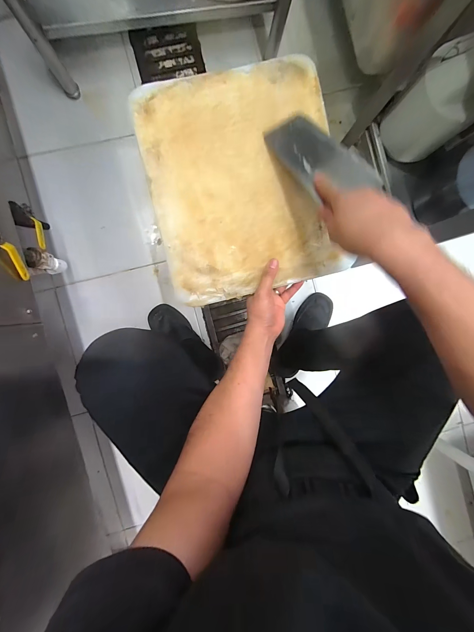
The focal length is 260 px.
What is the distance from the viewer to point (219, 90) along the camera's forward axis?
45.1 centimetres

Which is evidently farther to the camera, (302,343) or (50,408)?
(302,343)

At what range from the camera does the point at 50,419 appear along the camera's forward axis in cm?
40.5

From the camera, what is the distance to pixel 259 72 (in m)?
0.46

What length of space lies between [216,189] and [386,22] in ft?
1.81

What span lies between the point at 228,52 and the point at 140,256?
0.70 metres

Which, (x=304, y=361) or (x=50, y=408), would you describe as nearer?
(x=50, y=408)

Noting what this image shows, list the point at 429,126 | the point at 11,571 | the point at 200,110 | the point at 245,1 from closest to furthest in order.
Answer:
1. the point at 11,571
2. the point at 200,110
3. the point at 429,126
4. the point at 245,1

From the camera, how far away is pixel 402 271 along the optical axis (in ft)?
0.90

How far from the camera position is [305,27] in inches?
32.57

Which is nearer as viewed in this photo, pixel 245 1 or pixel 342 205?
pixel 342 205

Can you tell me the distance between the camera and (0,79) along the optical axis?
0.76m

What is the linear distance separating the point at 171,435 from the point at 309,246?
39.8 centimetres

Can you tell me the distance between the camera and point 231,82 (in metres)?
0.45

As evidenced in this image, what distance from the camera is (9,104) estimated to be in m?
0.77

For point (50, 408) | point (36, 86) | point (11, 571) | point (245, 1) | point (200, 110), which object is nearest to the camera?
point (11, 571)

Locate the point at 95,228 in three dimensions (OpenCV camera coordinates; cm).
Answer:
(-43.5, -27.0, 80.0)

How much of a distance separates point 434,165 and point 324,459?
778 millimetres

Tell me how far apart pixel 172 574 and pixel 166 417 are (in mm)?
237

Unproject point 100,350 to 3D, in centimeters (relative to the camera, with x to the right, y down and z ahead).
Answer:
(-19.7, 4.9, 37.5)

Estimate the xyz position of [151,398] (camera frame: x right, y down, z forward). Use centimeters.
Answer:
(-13.5, 13.0, 41.3)

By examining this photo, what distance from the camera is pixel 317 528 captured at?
0.779 feet

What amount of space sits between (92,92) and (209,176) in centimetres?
64.5
